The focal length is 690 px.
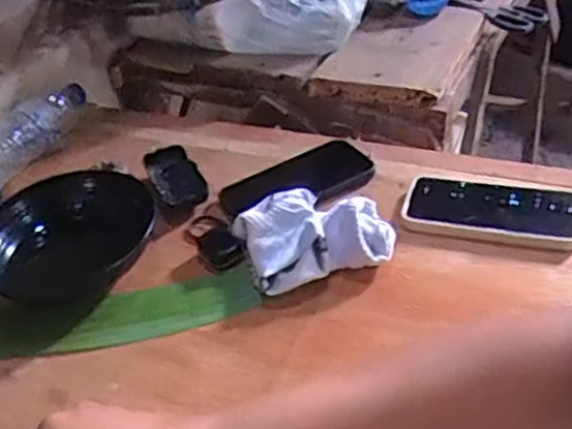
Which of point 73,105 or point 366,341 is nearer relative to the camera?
point 366,341

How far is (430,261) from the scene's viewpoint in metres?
0.65

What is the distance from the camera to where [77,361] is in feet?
1.98

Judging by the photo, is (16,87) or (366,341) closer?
(366,341)

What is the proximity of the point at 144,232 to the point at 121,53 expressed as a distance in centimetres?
38.3

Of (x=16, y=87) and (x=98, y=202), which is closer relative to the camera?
(x=98, y=202)

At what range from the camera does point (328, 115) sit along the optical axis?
0.91 meters

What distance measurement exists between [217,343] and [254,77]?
1.433ft

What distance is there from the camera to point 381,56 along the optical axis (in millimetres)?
912

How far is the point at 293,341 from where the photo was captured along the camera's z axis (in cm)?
60.1

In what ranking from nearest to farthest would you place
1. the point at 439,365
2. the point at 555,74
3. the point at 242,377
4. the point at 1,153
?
the point at 439,365 < the point at 242,377 < the point at 1,153 < the point at 555,74

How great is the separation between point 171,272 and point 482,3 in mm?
627

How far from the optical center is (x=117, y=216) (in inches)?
28.73

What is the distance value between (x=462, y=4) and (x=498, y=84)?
654mm

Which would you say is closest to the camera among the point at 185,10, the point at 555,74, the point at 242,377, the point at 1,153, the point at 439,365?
the point at 439,365

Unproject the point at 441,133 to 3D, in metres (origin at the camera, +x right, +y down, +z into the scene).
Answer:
(0.193, -0.100, 0.864)

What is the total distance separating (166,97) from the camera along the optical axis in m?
1.03

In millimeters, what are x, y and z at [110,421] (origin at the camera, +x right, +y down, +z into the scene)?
(-92, 108, 359)

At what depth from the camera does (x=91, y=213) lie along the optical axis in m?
0.73

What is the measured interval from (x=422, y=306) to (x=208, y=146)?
1.195 feet

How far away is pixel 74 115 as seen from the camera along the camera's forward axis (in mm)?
897

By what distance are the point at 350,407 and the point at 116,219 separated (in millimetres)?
442

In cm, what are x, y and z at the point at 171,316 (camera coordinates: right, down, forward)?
(-10.5, 9.4, 62.9)
